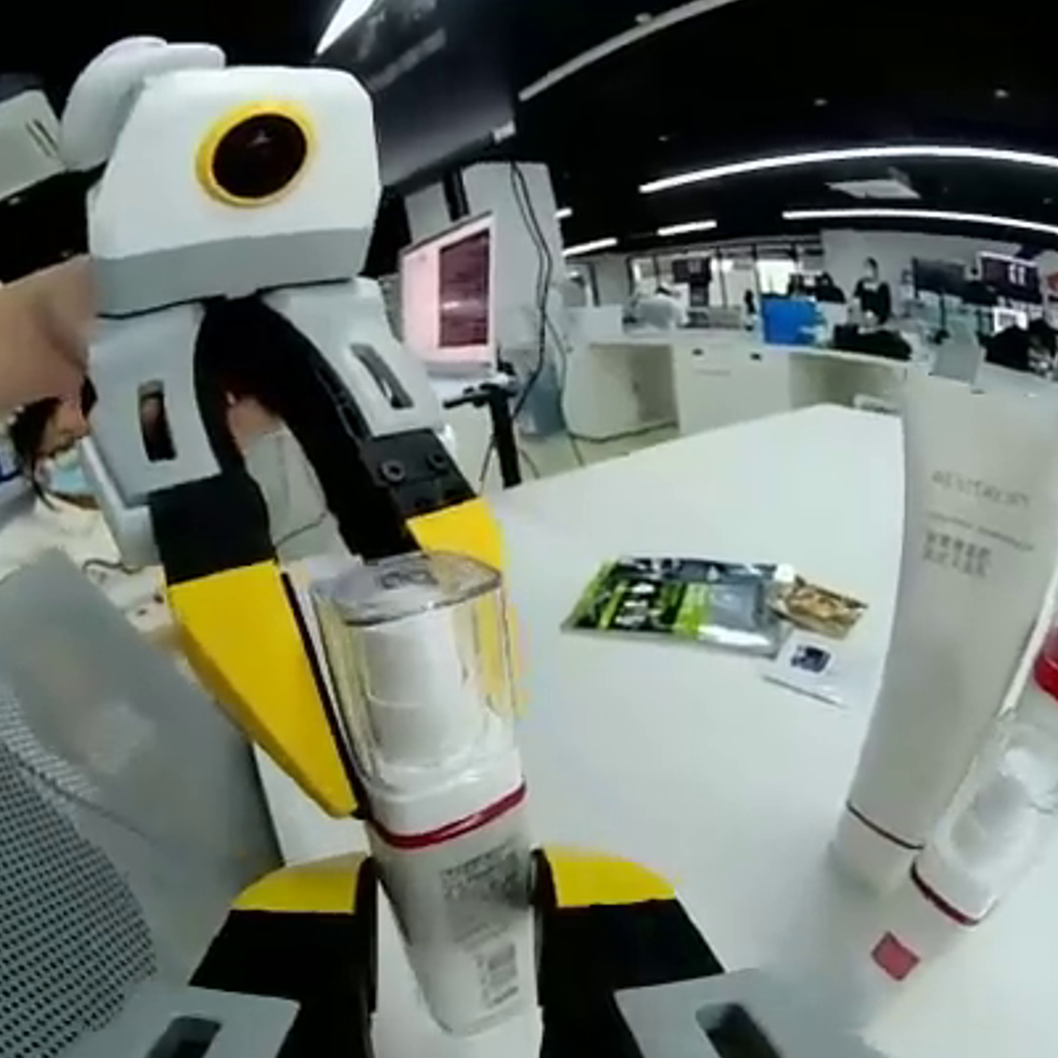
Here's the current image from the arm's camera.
Is the white pump bottle seen at (432, 792) too wide to fit between gripper fingers that open to 60 millimetres?
A. No B. Yes

A

Where is the white pump bottle seen at (432, 792) relative to the person seen at (67, 493) in the image, left or right?
A. right B. left

A

To reach the white pump bottle seen at (432, 792), which is stationary, would the person seen at (67, 493) move closer to the camera or farther from the camera?
A. closer B. farther

A

Taking the white pump bottle seen at (432, 792) as the starting point, is the person seen at (67, 493) up or down in the frame?
A. down B. up

B

